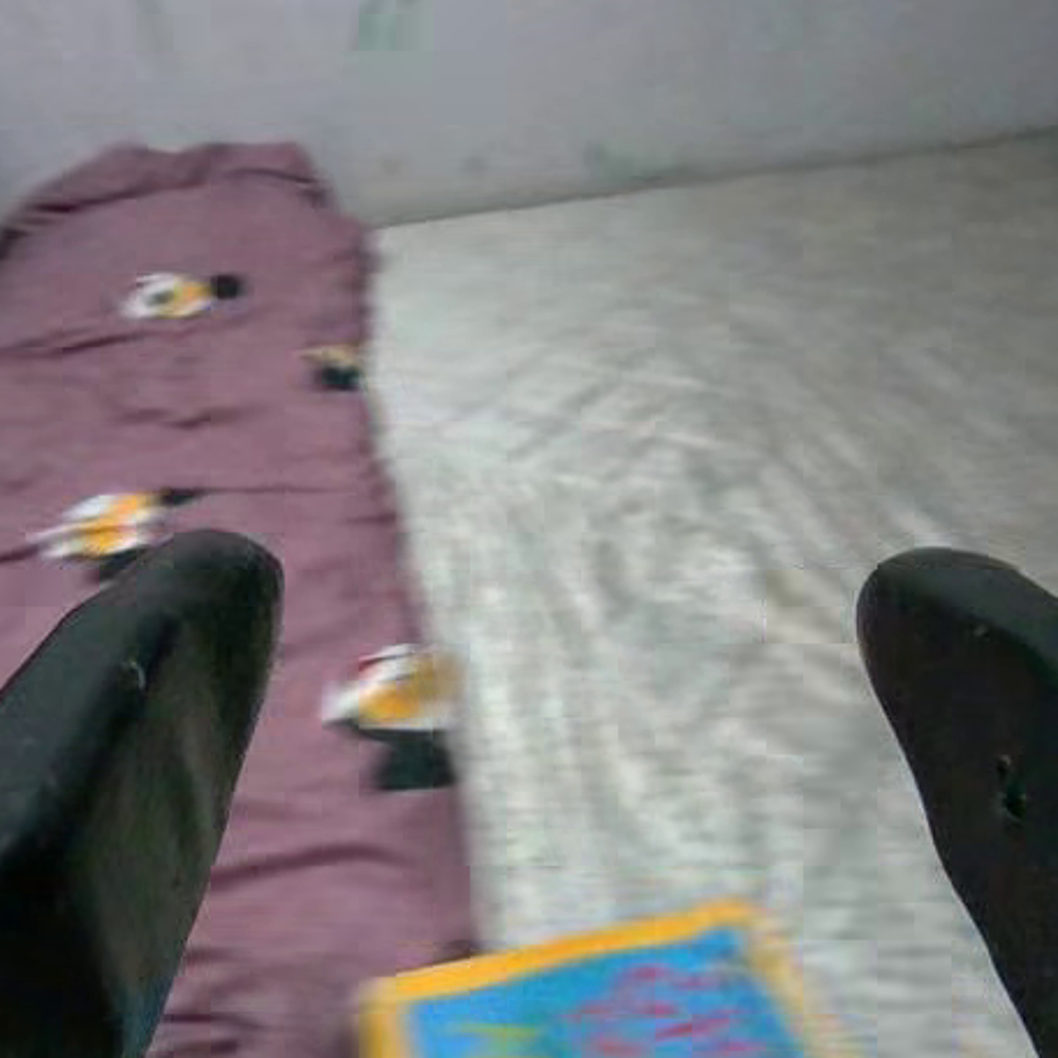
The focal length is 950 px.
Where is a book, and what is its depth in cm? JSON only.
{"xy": [674, 1001], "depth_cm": 40.3}
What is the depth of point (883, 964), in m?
0.418
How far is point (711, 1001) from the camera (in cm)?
40.4
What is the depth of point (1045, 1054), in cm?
7.4
